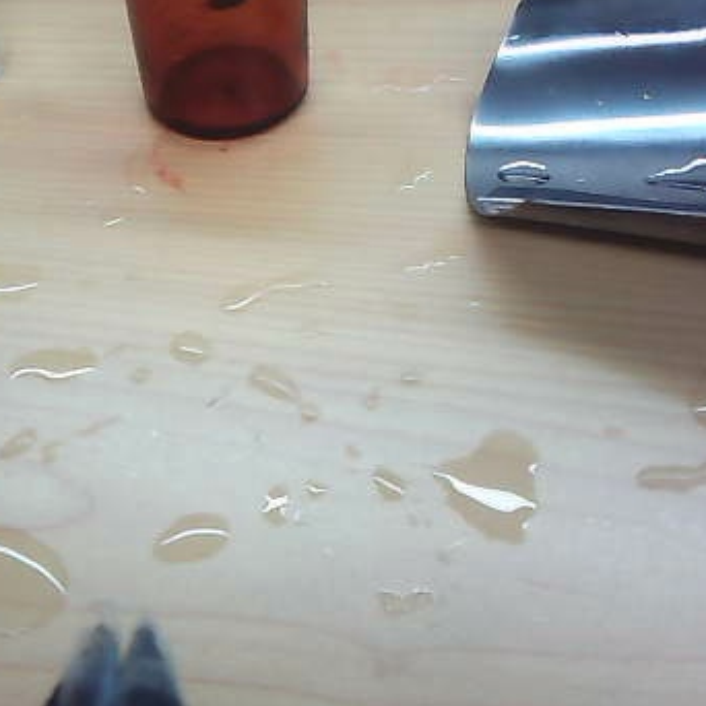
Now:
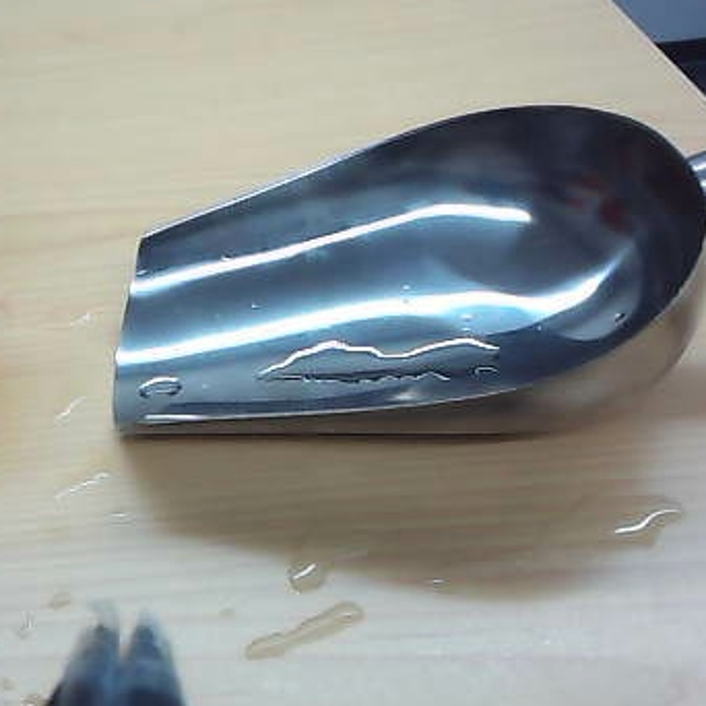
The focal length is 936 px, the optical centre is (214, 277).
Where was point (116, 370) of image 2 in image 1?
[470, 146]
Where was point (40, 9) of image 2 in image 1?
out of view
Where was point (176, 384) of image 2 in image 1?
[544, 173]
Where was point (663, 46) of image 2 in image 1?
out of view
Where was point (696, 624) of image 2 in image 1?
out of view
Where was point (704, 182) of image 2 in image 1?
out of view
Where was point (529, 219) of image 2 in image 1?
out of view
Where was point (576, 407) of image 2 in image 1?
out of view
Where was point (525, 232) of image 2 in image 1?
out of view
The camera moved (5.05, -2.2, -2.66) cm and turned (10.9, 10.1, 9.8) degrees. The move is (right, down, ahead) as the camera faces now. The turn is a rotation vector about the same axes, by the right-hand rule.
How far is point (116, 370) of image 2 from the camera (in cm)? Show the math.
Match in image 1: (470, 146)
Lens distortion: small
Without the rotation = (470, 146) rotated by (-10.9, -10.1, -9.8) degrees = (288, 300)
Parallax in x = 288 - 116 = 172 px
Pixels from centre = 288 - 214 = 74 px
Depth = (focal length * move right - pixels from centre * move ahead) / parallax = (936 * 5.05 - 74 * (-2.66)) / 172 = (4726.8 - (-196.84)) / 172 = 4923.64 / 172 = 28.6 cm
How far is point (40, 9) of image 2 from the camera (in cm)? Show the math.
Match in image 1: out of view, so can't triangulate
Estimated depth: about 54.6 cm
